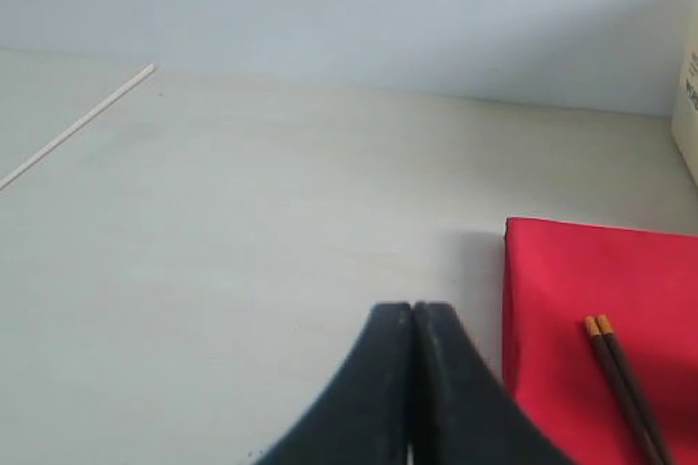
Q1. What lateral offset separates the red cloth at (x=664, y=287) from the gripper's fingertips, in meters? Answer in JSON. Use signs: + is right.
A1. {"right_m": 0.155}

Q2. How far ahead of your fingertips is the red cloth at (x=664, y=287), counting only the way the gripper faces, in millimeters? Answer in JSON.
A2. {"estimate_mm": 282}

